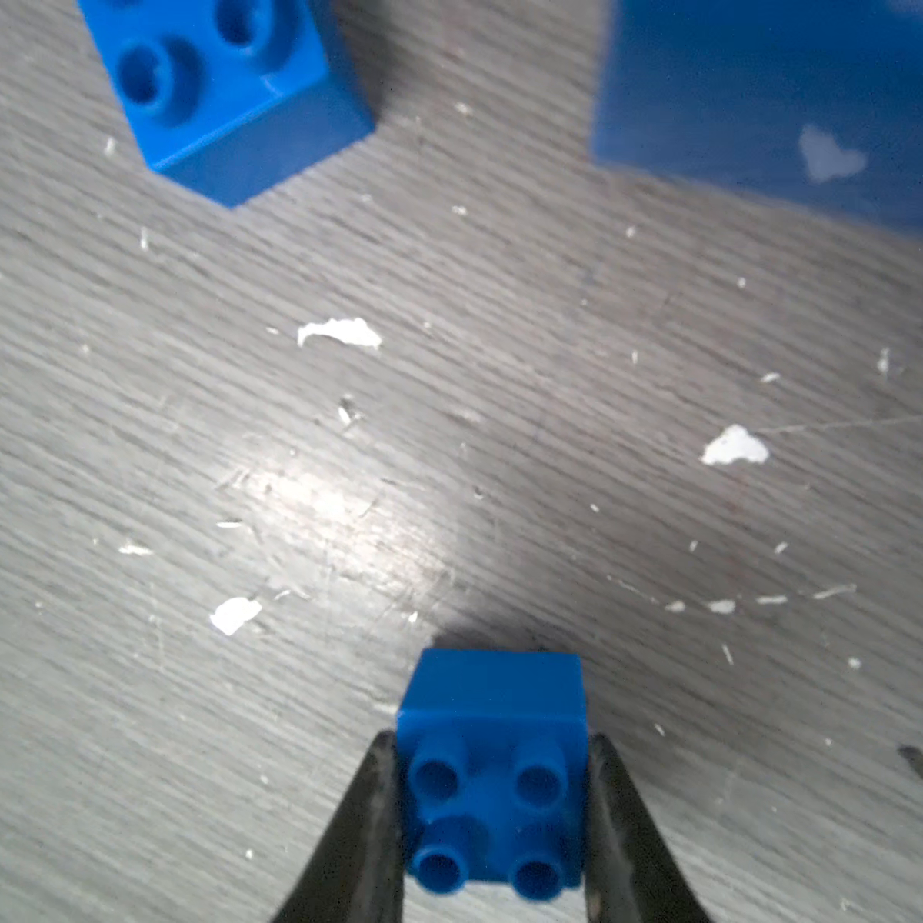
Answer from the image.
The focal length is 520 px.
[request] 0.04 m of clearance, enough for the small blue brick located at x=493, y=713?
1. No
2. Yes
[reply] 2. Yes
